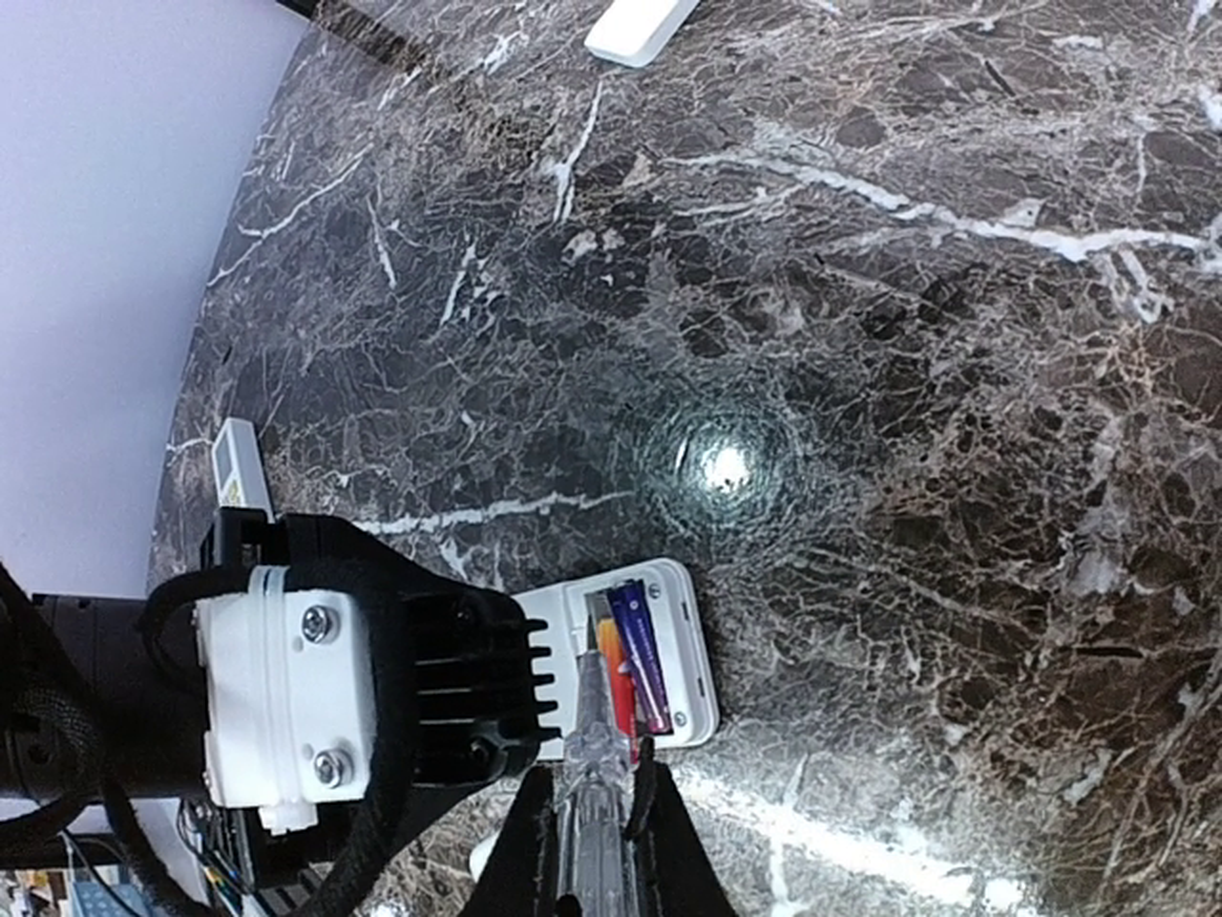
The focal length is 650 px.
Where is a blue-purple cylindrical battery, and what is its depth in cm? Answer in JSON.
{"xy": [625, 600], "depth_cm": 18.4}
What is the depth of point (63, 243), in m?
0.46
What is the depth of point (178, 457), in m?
0.51
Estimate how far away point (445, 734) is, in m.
0.10
